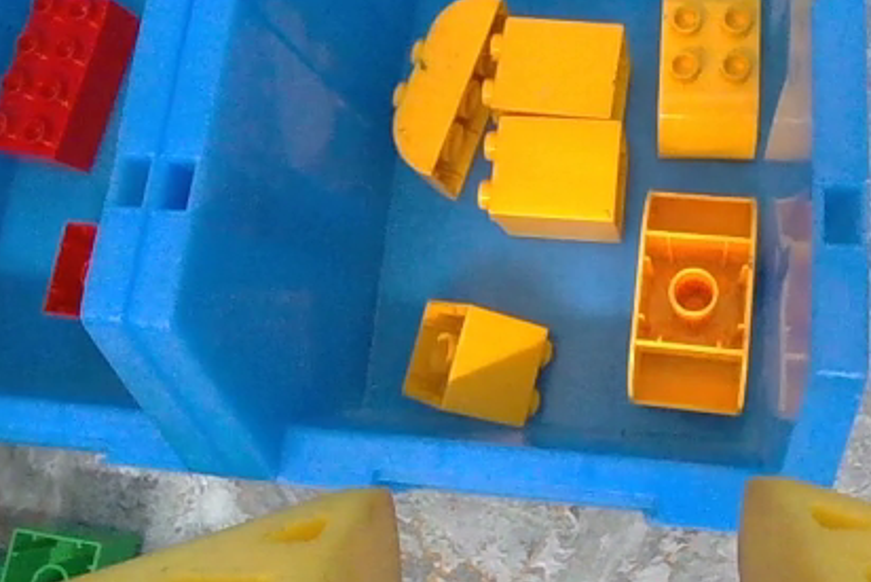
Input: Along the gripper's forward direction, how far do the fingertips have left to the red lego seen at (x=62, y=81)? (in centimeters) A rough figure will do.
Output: Approximately 22 cm.
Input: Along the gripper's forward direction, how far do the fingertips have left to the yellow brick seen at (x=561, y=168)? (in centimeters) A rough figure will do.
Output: Approximately 16 cm.
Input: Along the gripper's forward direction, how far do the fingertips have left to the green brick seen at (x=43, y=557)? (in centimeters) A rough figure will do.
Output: Approximately 12 cm.
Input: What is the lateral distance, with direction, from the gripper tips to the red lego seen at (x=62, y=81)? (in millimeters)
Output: Left by 184 mm.
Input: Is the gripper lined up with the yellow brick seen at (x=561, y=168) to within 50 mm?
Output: Yep.
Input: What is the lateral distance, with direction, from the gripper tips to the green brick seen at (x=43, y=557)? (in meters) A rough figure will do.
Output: Left by 0.16 m.
